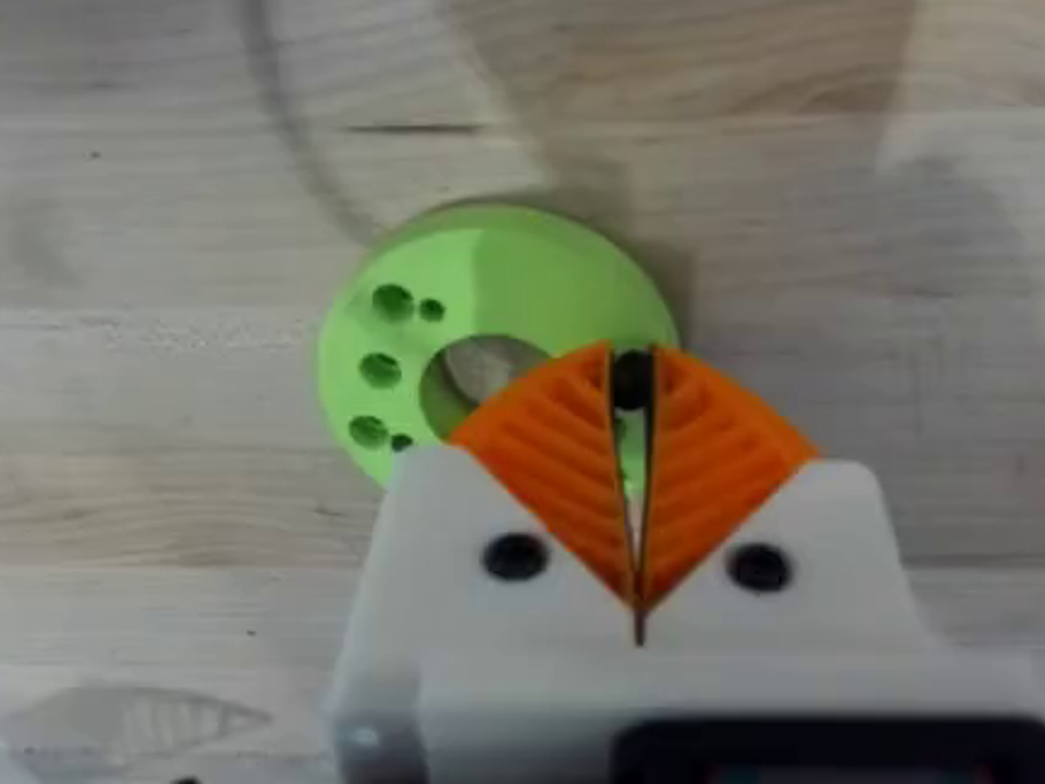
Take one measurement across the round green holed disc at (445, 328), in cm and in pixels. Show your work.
Actual span ≈ 8.0 cm
Opposite edges: (321, 388), (616, 248)
Apparent span = sqrt((616 - 321)^2 + (388 - 248)^2) = 327 px
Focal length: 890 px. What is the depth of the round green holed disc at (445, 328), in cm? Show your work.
Depth = focal length * actual span / apparent span = 890 * 8.0 / 327 = 21.8 cm
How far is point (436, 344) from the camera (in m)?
0.216
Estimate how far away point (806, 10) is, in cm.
18.6
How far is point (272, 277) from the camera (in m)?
0.223
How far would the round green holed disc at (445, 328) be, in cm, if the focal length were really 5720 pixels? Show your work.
Depth = focal length * actual span / apparent span = 5720 * 8.0 / 327 = 139.9 cm
